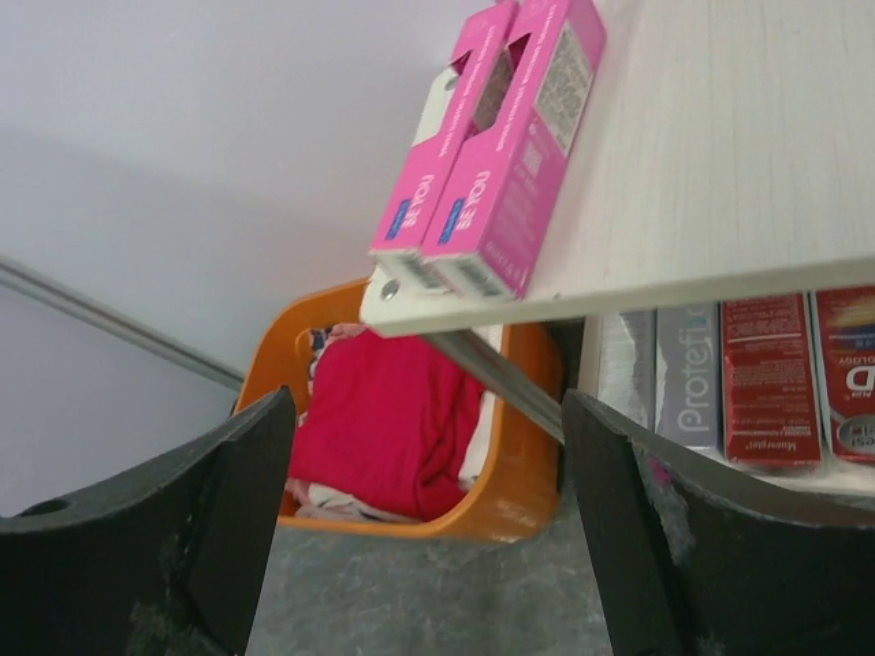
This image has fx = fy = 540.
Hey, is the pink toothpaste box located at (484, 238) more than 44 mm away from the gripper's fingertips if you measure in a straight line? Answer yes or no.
yes
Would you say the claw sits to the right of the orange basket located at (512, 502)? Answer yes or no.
no
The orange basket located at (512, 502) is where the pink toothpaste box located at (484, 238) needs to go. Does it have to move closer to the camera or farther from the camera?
farther
